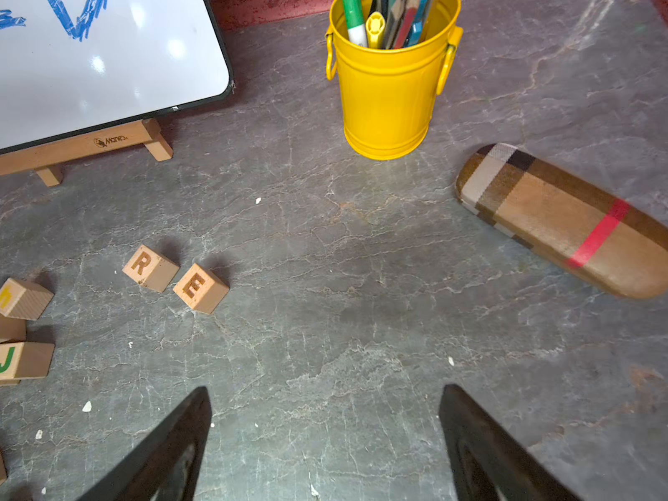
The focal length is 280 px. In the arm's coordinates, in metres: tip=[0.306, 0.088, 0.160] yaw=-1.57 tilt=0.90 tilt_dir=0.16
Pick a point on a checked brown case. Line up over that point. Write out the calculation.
Checked brown case: at (568, 221)
Going straight down, the gripper lands at: (358, 391)
Error right in the picture ≈ 0.167 m
Error up in the picture ≈ 0.111 m
Picture right, in the arm's axes = (cos(yaw), sin(yaw)) = (cos(-1.57), sin(-1.57)) = (0.001, -1.000)
Picture up, in the arm's axes = (-sin(yaw), cos(yaw)) = (1.000, 0.001)
Move = error right × picture right + error up × picture up = 0.167 × (0.001, -1.000) + 0.111 × (1.000, 0.001) = (0.111, -0.167) m
New position = tip + move = (0.306, 0.088) + (0.111, -0.167) = (0.417, -0.079) m
Distance to move = √(0.111² + (-0.167)²) = 0.201 m
Lined up to begin with (within 0.02 m)? 0.201 ≥ 0.02, so no
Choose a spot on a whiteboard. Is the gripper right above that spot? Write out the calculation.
Whiteboard: at (56, 78)
Going straight down, the gripper lands at: (358, 391)
Error right in the picture ≈ -0.283 m
Error up in the picture ≈ 0.264 m
Picture right, in the arm's axes = (cos(yaw), sin(yaw)) = (cos(-1.57), sin(-1.57)) = (0.001, -1.000)
Picture up, in the arm's axes = (-sin(yaw), cos(yaw)) = (1.000, 0.001)
Move = error right × picture right + error up × picture up = -0.283 × (0.001, -1.000) + 0.264 × (1.000, 0.001) = (0.264, 0.283) m
New position = tip + move = (0.306, 0.088) + (0.264, 0.283) = (0.570, 0.371) m
Distance to move = √(0.264² + 0.283²) = 0.387 m
Lined up (within 0.02 m)? 0.387 ≥ 0.02, so no
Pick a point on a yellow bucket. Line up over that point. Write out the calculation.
Yellow bucket: at (386, 95)
Going straight down, the gripper lands at: (358, 391)
Error right in the picture ≈ 0.038 m
Error up in the picture ≈ 0.206 m
Picture right, in the arm's axes = (cos(yaw), sin(yaw)) = (cos(-1.57), sin(-1.57)) = (0.001, -1.000)
Picture up, in the arm's axes = (-sin(yaw), cos(yaw)) = (1.000, 0.001)
Move = error right × picture right + error up × picture up = 0.038 × (0.001, -1.000) + 0.206 × (1.000, 0.001) = (0.206, -0.038) m
New position = tip + move = (0.306, 0.088) + (0.206, -0.038) = (0.512, 0.050) m
Distance to move = √(0.206² + (-0.038)²) = 0.209 m
Lined up to begin with (within 0.02 m)? 0.209 ≥ 0.02, so no
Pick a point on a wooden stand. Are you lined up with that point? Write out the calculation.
Wooden stand: at (78, 149)
Going straight down, the gripper lands at: (358, 391)
Error right in the picture ≈ -0.291 m
Error up in the picture ≈ 0.219 m
Picture right, in the arm's axes = (cos(yaw), sin(yaw)) = (cos(-1.57), sin(-1.57)) = (0.001, -1.000)
Picture up, in the arm's axes = (-sin(yaw), cos(yaw)) = (1.000, 0.001)
Move = error right × picture right + error up × picture up = -0.291 × (0.001, -1.000) + 0.219 × (1.000, 0.001) = (0.219, 0.291) m
New position = tip + move = (0.306, 0.088) + (0.219, 0.291) = (0.525, 0.379) m
Distance to move = √(0.219² + 0.291²) = 0.364 m
Lined up (within 0.02 m)? 0.364 ≥ 0.02, so no
